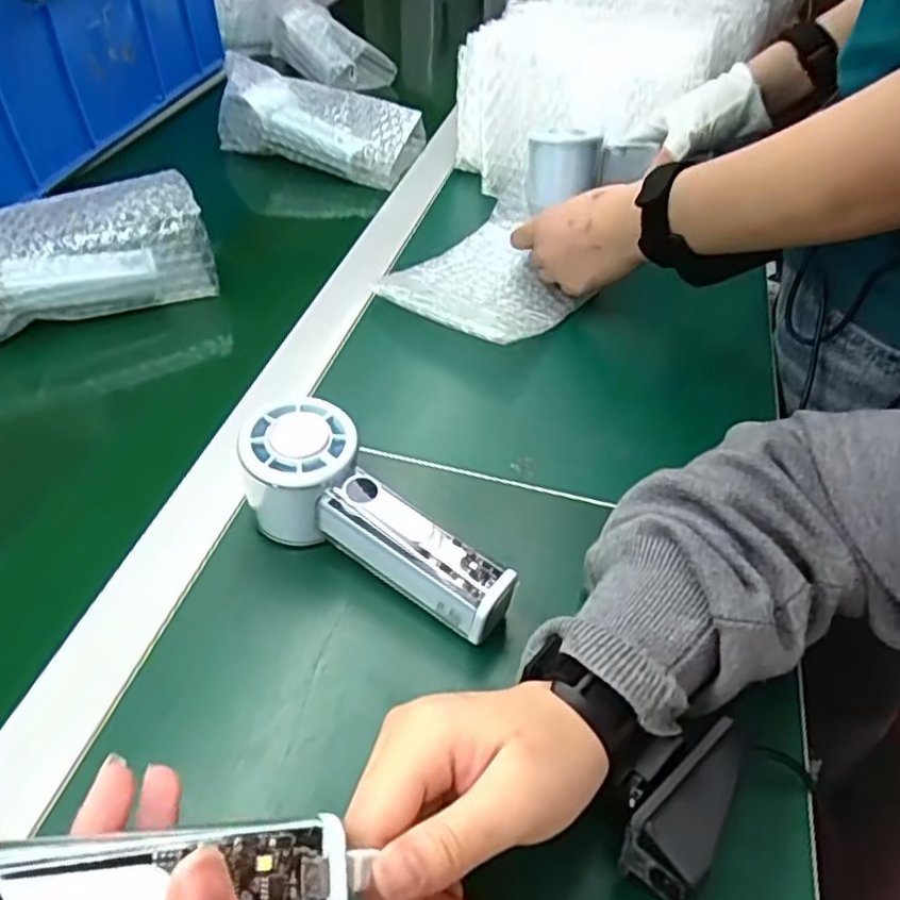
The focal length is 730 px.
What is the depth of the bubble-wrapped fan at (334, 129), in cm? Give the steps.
Edge pixels: (222, 94), (418, 156)
True size ~ 20.9 cm
Size in the image = sqrt((418 - 222)**2 + (156 - 94)**2) = 206 px
Depth = focal length * true size / size in the image = 730 * 20.9 / 206 = 74.1 cm
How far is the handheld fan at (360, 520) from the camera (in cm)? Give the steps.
Edge pixels: (248, 421), (484, 643)
True size ~ 16.0 cm
Size in the image = sqrt((484 - 248)**2 + (643 - 421)**2) = 324 px
Depth = focal length * true size / size in the image = 730 * 16.0 / 324 = 36.0 cm
